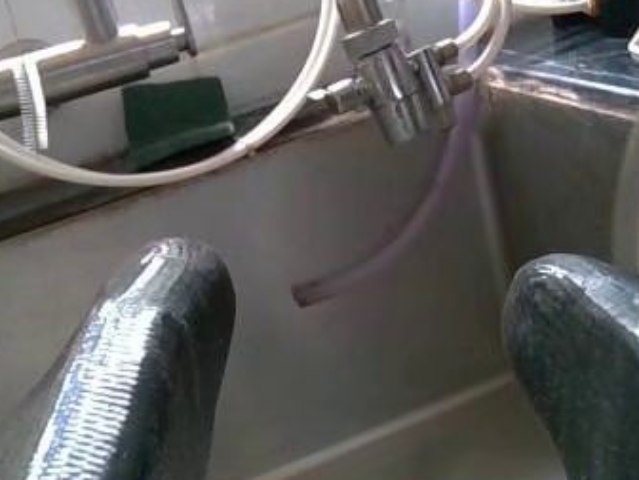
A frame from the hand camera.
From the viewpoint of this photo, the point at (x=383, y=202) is 480 mm away.
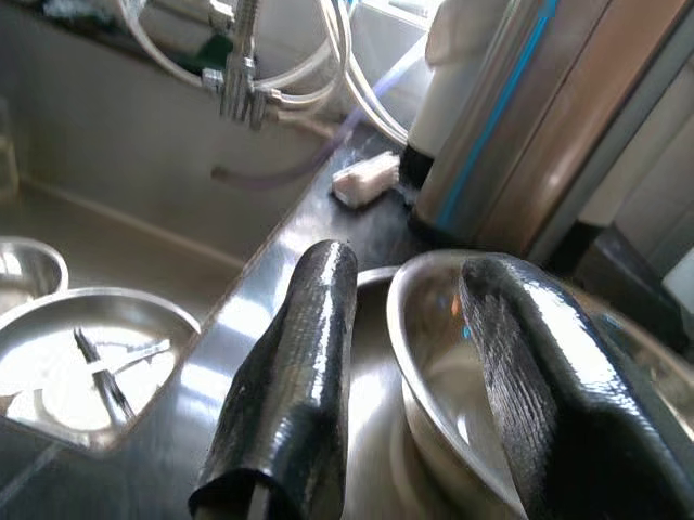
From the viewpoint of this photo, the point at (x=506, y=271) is 81 mm away.
